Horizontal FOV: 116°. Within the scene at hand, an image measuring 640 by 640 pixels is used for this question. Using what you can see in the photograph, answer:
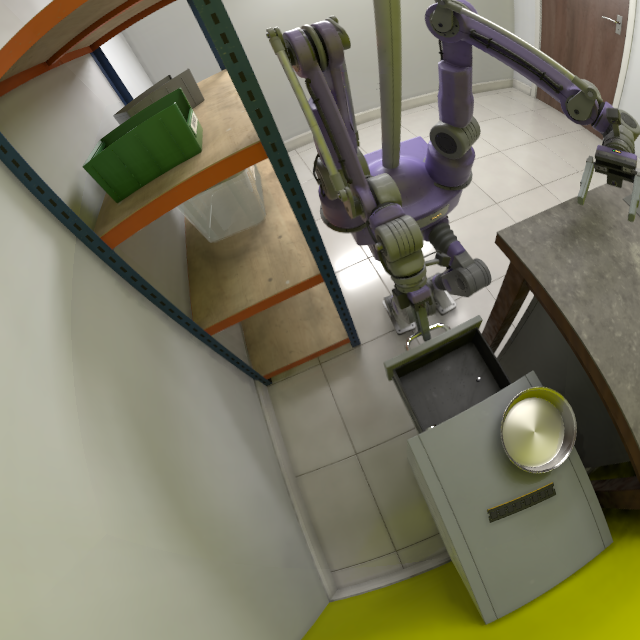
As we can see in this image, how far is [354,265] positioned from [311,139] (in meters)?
1.31

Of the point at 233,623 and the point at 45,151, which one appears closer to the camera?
the point at 233,623

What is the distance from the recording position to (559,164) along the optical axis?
1.49 meters

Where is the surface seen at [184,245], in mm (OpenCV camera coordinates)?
(-517, -284, 1111)

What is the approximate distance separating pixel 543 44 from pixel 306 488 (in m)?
3.48

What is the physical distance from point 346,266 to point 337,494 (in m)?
1.02

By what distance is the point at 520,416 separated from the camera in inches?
18.29

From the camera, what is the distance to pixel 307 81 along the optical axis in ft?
1.44

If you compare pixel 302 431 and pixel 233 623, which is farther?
pixel 302 431

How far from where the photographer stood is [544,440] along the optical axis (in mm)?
430

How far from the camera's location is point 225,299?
91.2 cm

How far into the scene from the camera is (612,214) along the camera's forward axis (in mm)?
457

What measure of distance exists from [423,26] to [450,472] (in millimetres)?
2707

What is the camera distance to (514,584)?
0.33 meters

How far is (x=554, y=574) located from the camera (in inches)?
12.31

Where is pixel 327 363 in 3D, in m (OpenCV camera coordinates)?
(0.031, 0.180, 1.304)

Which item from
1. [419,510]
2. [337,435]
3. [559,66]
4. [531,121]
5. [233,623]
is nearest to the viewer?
[559,66]

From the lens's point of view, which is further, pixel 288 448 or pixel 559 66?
pixel 288 448

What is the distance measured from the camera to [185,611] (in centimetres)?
32.0

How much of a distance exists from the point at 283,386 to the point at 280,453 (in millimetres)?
301

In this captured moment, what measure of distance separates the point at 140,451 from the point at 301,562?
2.186ft

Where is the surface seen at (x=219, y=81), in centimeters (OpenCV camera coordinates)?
(-35.9, -85.2, 86.8)

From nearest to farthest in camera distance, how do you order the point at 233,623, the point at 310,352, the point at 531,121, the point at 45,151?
the point at 233,623, the point at 45,151, the point at 310,352, the point at 531,121
